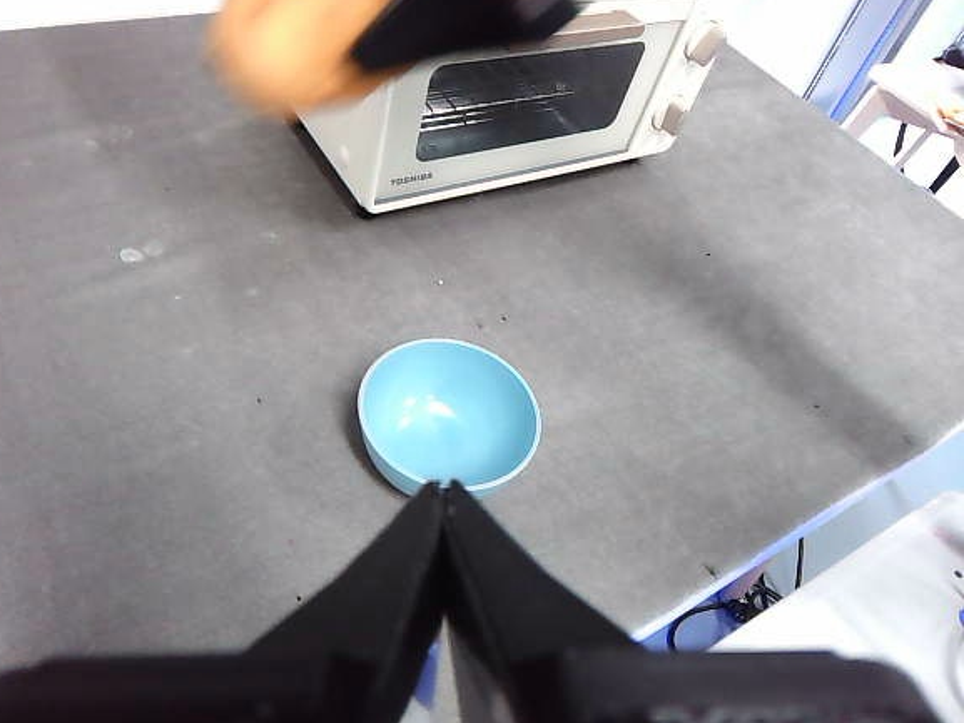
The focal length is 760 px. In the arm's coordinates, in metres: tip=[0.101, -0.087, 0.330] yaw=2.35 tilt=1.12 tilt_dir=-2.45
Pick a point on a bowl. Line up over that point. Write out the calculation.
Bowl: pixel (446, 414)
Spot straight below the gripper: below the picture
Gap right in the picture ≈ 0.058 m
Gap up in the picture ≈ 0.275 m
Picture right, in the arm's axes = (cos(yaw), sin(yaw)) = (cos(2.35), sin(2.35)) = (-0.703, 0.711)
Picture up, in the arm's axes = (-sin(yaw), cos(yaw)) = (-0.711, -0.703)
Move = gap right × picture right + gap up × picture up = 0.058 × (-0.703, 0.711) + 0.275 × (-0.711, -0.703) = (-0.236, -0.152) m
Goal = tip + move = (0.101, -0.087) + (-0.236, -0.152) = (-0.135, -0.239) m
Distance to move = √((-0.236)² + (-0.152)²) = 0.281 m
Lined up already (within 0.02 m)? 0.281 ≥ 0.02, so no
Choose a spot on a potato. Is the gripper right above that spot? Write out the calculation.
Potato: pixel (298, 37)
Spot straight below the gripper: below the picture
Gap right in the picture ≈ -0.047 m
Gap up in the picture ≈ 0.189 m
Picture right, in the arm's axes = (cos(yaw), sin(yaw)) = (cos(2.35), sin(2.35)) = (-0.703, 0.711)
Picture up, in the arm's axes = (-sin(yaw), cos(yaw)) = (-0.711, -0.703)
Move = gap right × picture right + gap up × picture up = -0.047 × (-0.703, 0.711) + 0.189 × (-0.711, -0.703) = (-0.101, -0.166) m
Goal = tip + move = (0.101, -0.087) + (-0.101, -0.166) = (0.000, -0.253) m
Distance to move = √((-0.101)² + (-0.166)²) = 0.194 m
Lined up (within 0.02 m)? 0.194 ≥ 0.02, so no
